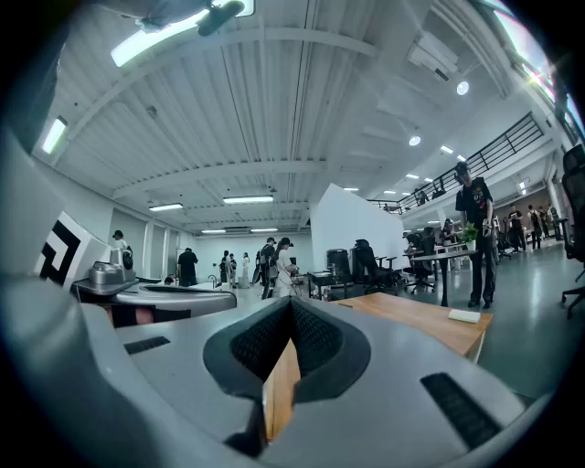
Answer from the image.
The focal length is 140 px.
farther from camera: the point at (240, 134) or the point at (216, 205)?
the point at (216, 205)
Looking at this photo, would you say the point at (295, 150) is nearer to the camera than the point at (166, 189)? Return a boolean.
True
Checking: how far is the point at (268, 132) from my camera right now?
The depth is 1.69 m.
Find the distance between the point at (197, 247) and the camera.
Somewhere near 5.00 m.
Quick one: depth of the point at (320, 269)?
Close to 3.52 m.
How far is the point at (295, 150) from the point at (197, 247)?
That's roughly 5.30 m.
